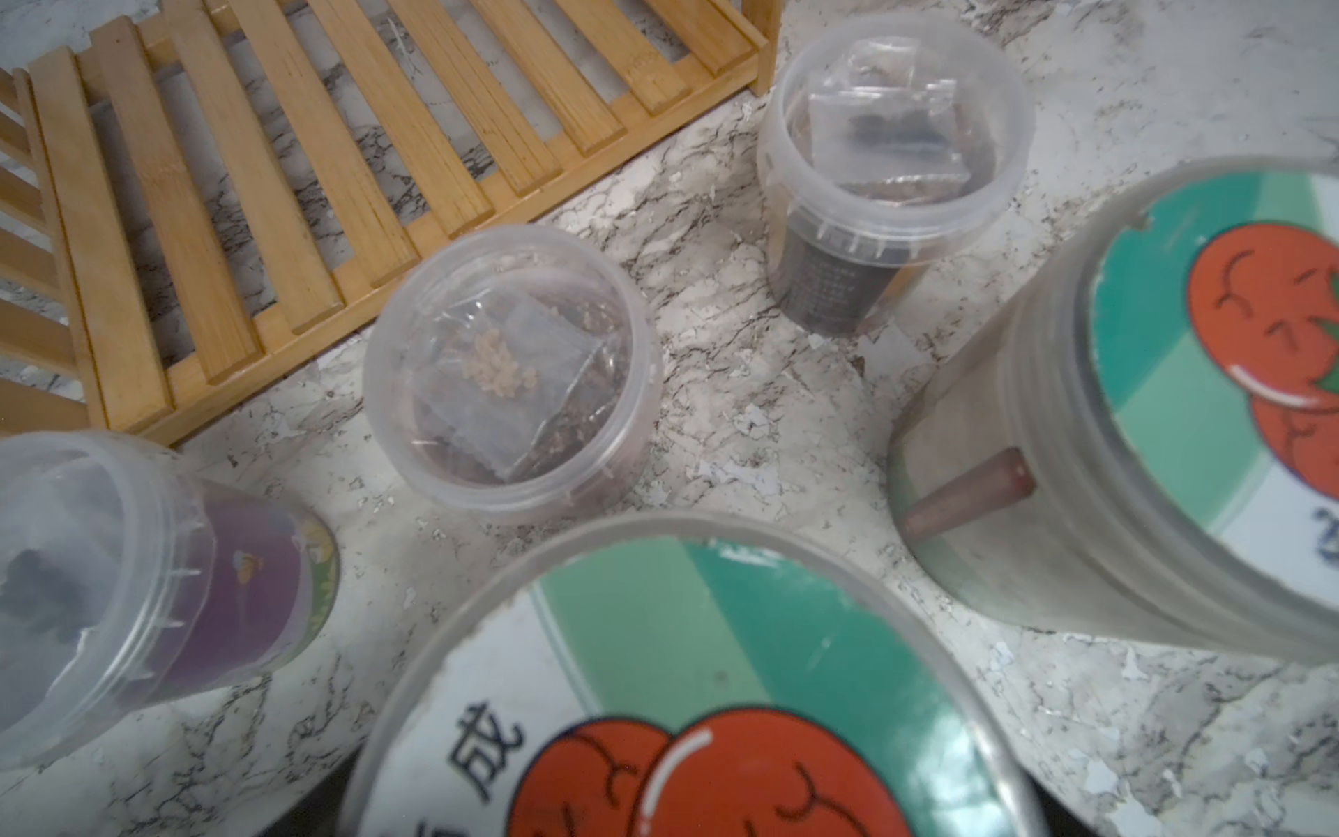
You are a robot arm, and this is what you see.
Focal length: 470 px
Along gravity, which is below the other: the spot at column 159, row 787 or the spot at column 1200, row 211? the spot at column 159, row 787
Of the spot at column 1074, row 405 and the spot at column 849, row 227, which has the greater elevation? the spot at column 1074, row 405
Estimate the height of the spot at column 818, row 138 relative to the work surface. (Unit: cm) 6.1 centimetres
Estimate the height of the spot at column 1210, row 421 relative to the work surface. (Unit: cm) 9.1 centimetres
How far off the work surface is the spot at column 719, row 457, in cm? 0.0 centimetres
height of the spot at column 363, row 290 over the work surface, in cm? 1.8 centimetres
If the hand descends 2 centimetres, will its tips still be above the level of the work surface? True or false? true
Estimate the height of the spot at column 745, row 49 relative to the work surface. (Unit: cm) 2.3 centimetres
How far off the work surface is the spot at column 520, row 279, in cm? 6.3 centimetres
